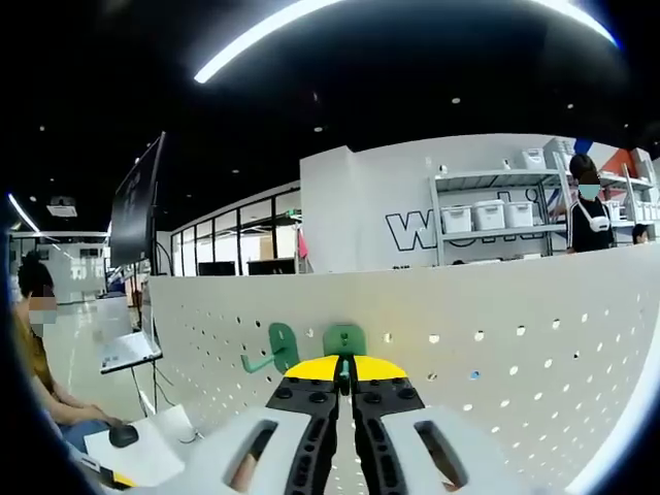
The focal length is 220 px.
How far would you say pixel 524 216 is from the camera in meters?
1.476

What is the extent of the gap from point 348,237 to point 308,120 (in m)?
1.517

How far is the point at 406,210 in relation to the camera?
248.2cm

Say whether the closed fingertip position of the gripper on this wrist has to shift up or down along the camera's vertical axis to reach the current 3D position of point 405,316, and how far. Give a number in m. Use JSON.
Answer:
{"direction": "up", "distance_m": 0.022}

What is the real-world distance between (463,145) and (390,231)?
1456 millimetres

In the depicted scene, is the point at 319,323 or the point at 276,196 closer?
the point at 319,323

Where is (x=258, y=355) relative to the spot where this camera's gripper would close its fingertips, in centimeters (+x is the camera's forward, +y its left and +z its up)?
(3.1, 8.2, -3.0)

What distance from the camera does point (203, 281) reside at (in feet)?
0.622

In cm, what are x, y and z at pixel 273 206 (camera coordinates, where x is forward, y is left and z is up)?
(384.4, 126.8, 87.0)

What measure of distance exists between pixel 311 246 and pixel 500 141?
2.850m

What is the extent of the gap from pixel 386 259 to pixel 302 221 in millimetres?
1206

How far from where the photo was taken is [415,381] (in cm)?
10.8

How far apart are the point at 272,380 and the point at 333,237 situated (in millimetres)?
2580

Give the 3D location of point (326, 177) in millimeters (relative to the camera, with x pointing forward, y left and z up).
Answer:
(2752, 209, 999)

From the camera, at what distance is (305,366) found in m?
0.090

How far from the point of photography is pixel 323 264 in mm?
2768

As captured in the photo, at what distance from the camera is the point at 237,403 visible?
0.183 m

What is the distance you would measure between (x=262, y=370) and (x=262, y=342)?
2.9 cm

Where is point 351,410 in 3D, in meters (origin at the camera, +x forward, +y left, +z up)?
(0.126, -0.006, -0.112)

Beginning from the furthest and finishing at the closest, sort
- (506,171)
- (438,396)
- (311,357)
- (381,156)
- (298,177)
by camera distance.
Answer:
(298,177) → (381,156) → (506,171) → (311,357) → (438,396)

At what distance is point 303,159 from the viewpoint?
2884 mm

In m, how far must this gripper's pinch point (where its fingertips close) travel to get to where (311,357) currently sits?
0.037

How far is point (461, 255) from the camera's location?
2168 mm

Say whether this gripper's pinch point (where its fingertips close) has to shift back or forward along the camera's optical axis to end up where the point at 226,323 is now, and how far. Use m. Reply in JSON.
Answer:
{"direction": "forward", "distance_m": 0.048}

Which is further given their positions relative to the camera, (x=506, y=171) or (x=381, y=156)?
(x=381, y=156)

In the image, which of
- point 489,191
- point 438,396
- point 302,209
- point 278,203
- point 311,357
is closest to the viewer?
point 438,396
